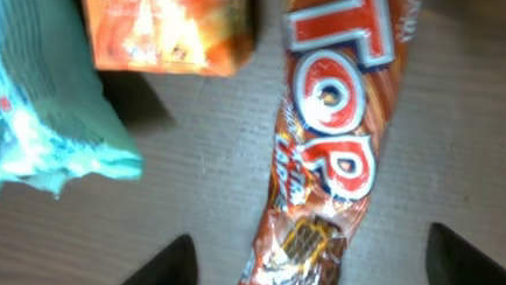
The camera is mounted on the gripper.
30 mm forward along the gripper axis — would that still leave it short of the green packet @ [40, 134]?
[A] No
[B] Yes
B
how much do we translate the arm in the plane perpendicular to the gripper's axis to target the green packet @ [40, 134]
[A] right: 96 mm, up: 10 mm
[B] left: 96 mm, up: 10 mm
B
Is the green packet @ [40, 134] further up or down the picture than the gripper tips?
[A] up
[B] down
A
